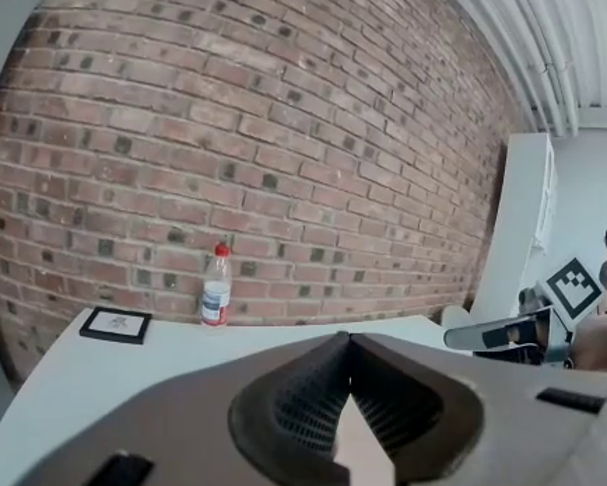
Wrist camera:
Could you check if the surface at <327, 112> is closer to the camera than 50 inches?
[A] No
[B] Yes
B
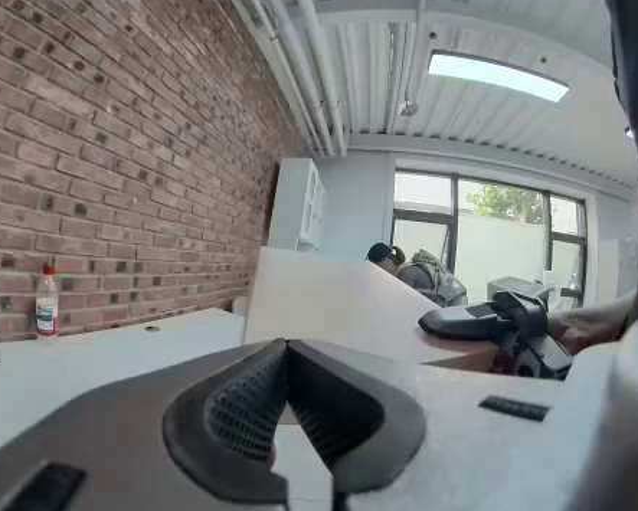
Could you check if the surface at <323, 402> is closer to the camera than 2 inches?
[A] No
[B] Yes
A
